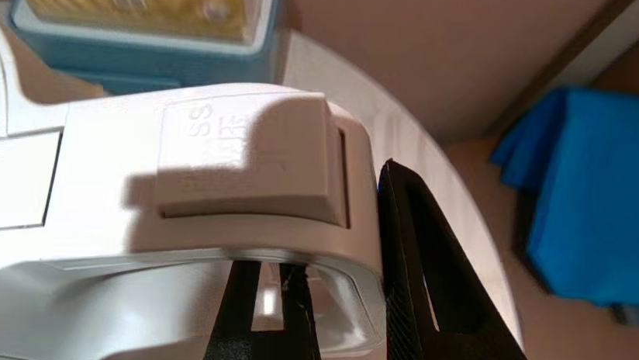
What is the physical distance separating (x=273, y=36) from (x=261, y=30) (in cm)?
1.1

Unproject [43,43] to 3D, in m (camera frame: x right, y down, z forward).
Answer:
(-0.174, -0.086, 0.311)

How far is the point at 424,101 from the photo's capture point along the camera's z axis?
68.1 cm

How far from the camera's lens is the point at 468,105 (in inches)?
27.75

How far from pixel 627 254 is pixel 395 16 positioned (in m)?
0.373

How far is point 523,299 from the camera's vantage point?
619 mm

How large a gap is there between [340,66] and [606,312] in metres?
0.471

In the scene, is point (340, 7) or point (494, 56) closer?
point (340, 7)

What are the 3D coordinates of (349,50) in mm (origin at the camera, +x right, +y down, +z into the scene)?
(31, -141, 549)

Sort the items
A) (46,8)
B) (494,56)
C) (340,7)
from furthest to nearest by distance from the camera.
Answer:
(494,56) → (340,7) → (46,8)

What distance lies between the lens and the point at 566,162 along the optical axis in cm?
53.6

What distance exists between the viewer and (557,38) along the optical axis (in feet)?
1.888

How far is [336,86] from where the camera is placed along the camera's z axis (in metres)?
0.397

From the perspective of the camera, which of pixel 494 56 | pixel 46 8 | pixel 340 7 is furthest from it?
pixel 494 56

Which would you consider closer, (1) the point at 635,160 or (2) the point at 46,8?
(2) the point at 46,8

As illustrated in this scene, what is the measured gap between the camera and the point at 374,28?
51.5 centimetres

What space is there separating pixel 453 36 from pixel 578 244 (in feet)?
0.872

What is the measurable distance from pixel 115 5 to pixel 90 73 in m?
0.068

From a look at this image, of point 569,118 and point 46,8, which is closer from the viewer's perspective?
point 46,8

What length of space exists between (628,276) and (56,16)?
24.37 inches

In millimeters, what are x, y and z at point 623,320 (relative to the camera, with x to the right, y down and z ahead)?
(365, 170, 604)

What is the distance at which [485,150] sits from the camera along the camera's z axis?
28.42 inches

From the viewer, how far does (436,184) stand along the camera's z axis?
0.367m
